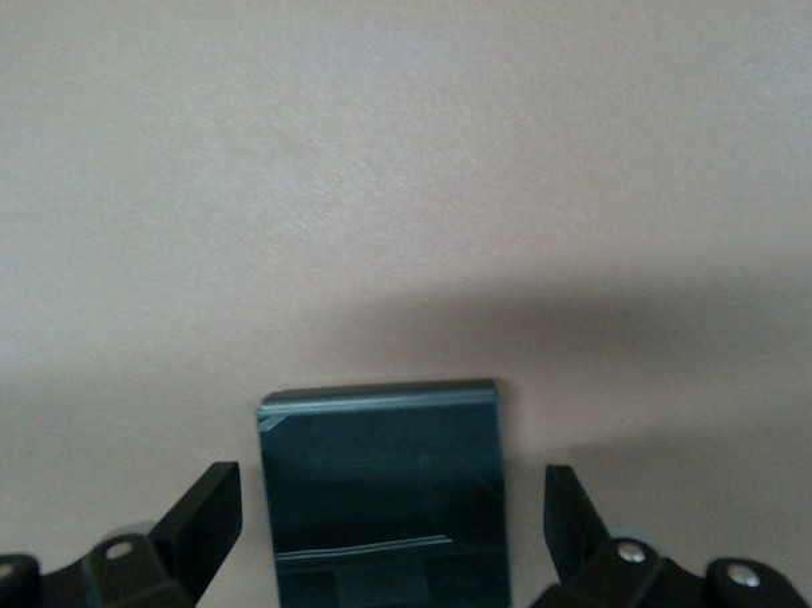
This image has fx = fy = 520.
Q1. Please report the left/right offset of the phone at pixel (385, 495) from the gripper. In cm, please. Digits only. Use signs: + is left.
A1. 0.3

